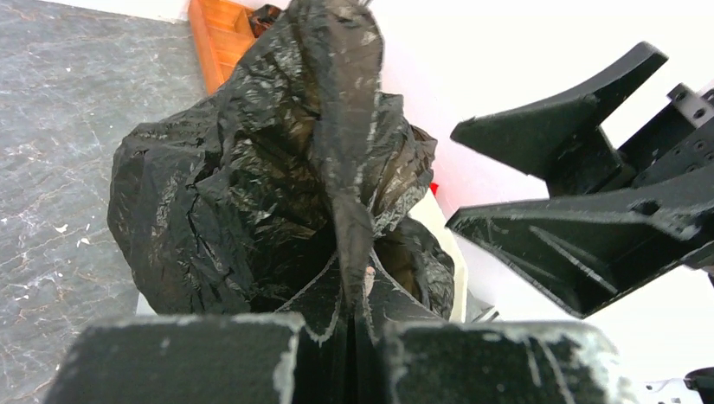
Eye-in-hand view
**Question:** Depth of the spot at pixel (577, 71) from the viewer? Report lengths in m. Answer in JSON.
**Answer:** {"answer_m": 0.600}

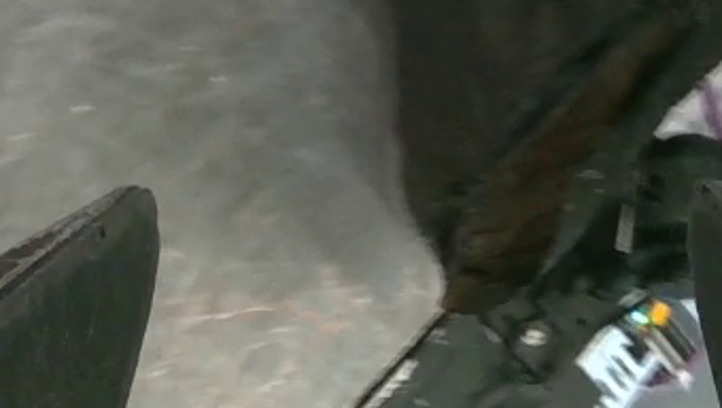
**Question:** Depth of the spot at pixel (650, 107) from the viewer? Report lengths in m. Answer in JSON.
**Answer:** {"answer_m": 0.375}

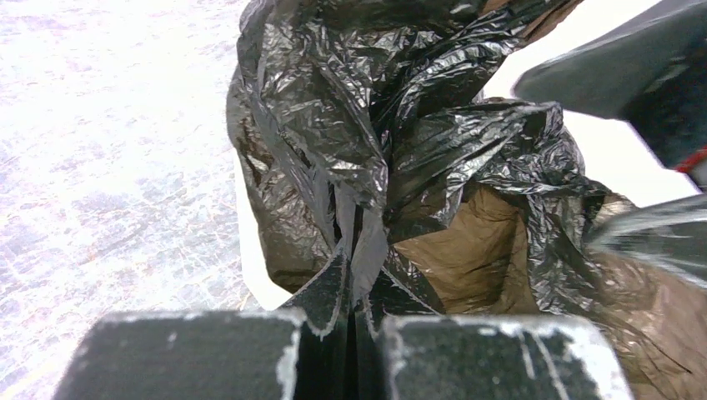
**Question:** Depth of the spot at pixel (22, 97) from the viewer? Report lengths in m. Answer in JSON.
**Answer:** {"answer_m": 0.444}

